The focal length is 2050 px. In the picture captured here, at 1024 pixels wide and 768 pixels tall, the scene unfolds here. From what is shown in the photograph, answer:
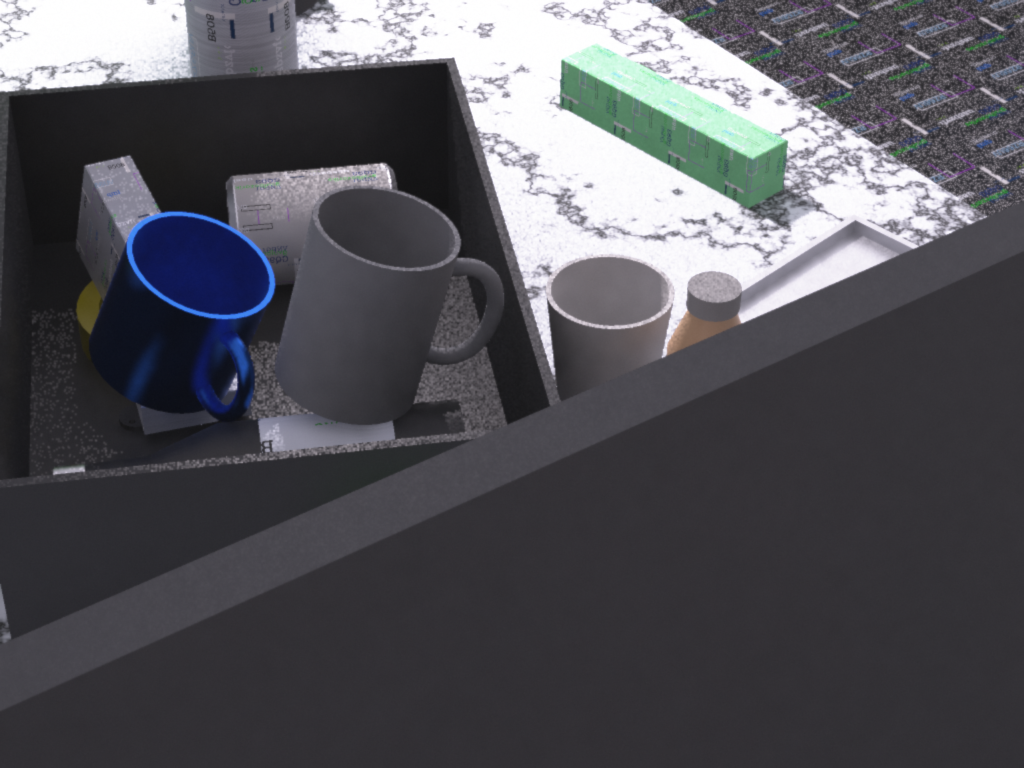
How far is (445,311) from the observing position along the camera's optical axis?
4.417ft

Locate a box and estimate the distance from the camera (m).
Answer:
[674, 124], 1.472 m

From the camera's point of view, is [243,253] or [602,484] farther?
[243,253]

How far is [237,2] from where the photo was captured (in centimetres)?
138.2

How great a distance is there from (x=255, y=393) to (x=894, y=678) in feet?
2.079

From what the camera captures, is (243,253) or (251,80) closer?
(243,253)

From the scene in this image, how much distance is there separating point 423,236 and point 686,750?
0.541 metres

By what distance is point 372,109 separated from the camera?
138.3 centimetres

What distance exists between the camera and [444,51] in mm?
1628

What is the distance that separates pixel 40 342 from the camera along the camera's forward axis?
1.316 m

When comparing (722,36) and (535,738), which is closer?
(535,738)

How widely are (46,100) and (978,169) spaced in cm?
190.8

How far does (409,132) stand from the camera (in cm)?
139.9

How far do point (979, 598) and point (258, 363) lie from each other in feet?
2.178

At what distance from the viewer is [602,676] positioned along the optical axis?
61.5 centimetres

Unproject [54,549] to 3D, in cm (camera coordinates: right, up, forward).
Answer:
(-23.6, -8.5, 105.7)

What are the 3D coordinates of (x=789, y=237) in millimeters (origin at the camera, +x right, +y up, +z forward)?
(193, 102, 1424)

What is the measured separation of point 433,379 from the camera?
4.229ft
